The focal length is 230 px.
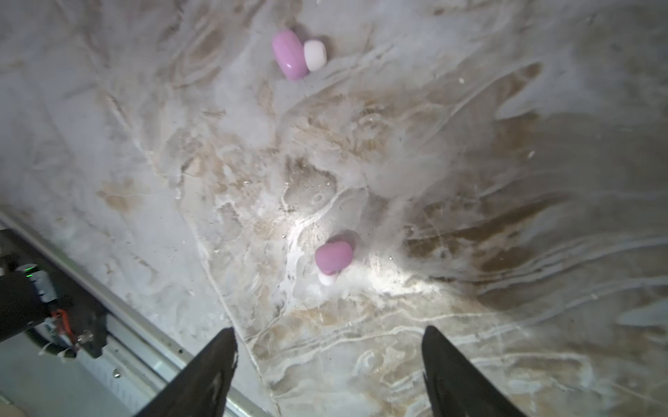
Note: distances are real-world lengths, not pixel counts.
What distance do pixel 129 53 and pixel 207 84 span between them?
7.3cm

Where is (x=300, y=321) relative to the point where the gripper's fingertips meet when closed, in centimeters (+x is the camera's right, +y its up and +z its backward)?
(-1.9, -2.3, -6.4)

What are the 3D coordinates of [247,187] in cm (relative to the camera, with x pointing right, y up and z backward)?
(-5.3, 1.2, -15.1)

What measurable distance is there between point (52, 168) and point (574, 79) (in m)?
0.40

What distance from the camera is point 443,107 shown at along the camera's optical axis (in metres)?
0.10

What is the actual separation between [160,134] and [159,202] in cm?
5.0

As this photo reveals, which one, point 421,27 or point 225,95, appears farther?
point 225,95

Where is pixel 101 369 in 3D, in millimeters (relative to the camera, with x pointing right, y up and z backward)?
(-273, -183, -279)

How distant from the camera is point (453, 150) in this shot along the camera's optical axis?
4.16 inches

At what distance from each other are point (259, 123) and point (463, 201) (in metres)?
0.12

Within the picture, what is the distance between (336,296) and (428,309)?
52mm

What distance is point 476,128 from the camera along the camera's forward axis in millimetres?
101

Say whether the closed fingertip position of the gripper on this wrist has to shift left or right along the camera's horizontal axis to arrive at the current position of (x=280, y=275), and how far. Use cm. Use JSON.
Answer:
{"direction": "left", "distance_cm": 3.1}

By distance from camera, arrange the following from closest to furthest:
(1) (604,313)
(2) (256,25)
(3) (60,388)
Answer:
(1) (604,313), (2) (256,25), (3) (60,388)

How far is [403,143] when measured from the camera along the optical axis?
113mm

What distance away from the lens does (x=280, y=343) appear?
16.8cm

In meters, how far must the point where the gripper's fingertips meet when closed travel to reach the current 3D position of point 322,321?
0.06

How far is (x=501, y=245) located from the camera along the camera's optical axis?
0.349ft

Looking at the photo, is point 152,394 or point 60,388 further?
point 60,388

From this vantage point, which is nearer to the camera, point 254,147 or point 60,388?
point 254,147

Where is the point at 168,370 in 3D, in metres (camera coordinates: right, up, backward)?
(-0.159, -0.152, -0.231)

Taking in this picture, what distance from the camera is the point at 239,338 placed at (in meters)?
0.18

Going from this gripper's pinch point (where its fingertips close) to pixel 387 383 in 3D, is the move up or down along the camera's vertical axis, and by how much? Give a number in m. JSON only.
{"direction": "down", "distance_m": 0.051}

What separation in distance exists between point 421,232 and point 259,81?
11.8 centimetres

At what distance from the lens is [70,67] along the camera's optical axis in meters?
0.19

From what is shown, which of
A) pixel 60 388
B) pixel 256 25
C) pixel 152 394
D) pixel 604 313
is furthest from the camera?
pixel 60 388

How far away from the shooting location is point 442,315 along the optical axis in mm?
122
